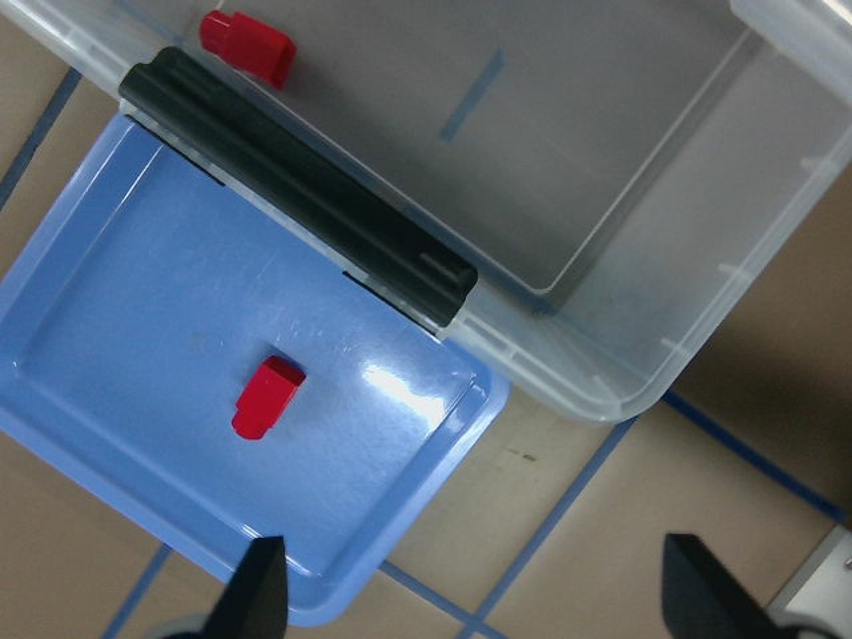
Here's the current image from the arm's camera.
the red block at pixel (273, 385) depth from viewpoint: 44.1 cm
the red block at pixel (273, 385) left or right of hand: left
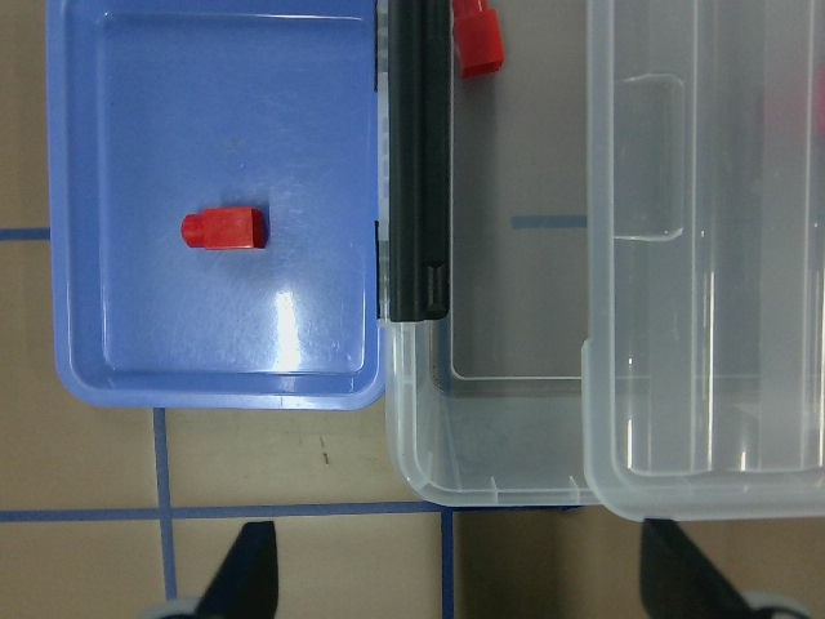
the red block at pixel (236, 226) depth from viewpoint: 45.9 cm
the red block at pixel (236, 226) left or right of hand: left
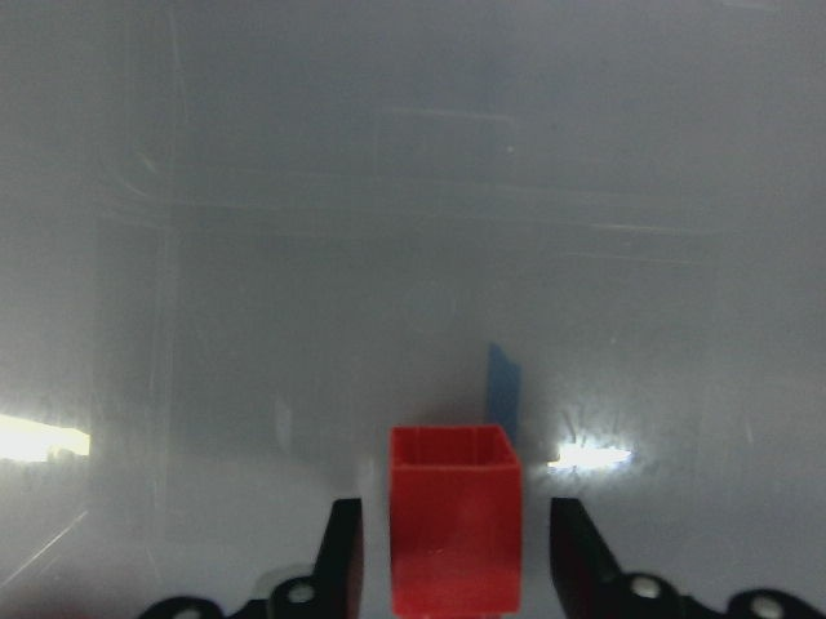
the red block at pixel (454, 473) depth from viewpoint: 14.1 cm
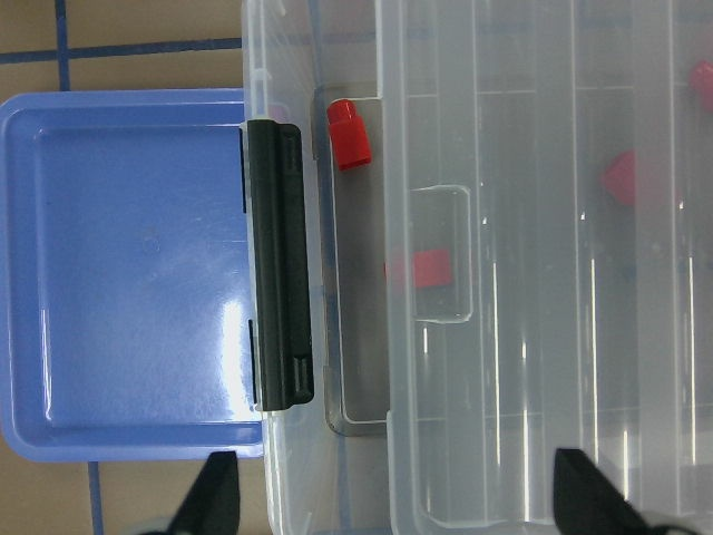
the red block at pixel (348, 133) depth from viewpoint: 45.1 cm
